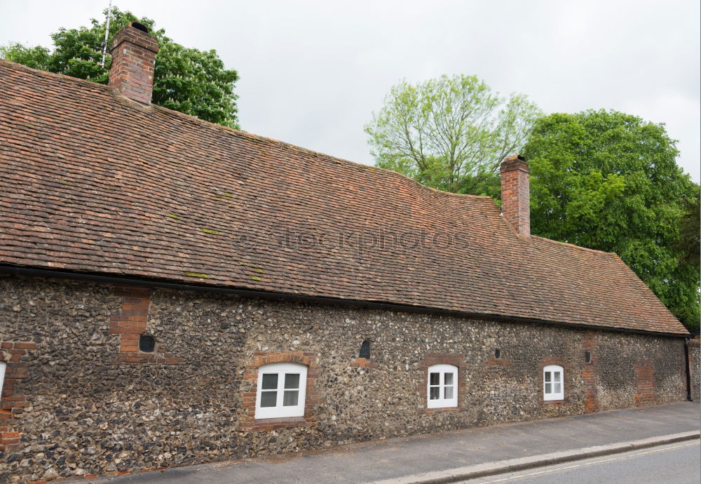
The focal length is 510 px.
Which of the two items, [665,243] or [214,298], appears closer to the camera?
[214,298]

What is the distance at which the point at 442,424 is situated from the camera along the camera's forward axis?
11305mm

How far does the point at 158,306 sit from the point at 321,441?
393cm

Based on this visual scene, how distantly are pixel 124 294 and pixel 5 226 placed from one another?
1822mm

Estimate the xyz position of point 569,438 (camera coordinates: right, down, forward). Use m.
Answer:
(4.74, 4.26, 11.02)

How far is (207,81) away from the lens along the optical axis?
22109 millimetres

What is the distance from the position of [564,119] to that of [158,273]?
25.7 meters

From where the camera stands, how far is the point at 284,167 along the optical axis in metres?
13.0

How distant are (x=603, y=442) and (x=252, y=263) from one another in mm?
8188

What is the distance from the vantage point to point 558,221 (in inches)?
1040

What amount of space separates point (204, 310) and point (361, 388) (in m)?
3.58

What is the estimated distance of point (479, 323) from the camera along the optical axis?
1228 cm

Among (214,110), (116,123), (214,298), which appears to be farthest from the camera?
(214,110)

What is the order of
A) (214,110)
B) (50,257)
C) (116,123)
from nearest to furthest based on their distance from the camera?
(50,257)
(116,123)
(214,110)

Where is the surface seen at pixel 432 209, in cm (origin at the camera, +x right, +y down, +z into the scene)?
(255, -101, 1573)

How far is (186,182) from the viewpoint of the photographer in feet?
33.8

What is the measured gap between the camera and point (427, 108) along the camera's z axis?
28.9 meters

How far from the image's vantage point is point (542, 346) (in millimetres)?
13836

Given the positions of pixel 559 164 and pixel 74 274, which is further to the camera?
pixel 559 164

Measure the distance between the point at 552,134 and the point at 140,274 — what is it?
25.2m

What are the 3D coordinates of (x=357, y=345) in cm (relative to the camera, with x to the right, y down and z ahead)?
(13, 205, 1009)

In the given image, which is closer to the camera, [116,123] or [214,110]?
[116,123]

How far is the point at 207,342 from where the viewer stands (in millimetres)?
8367
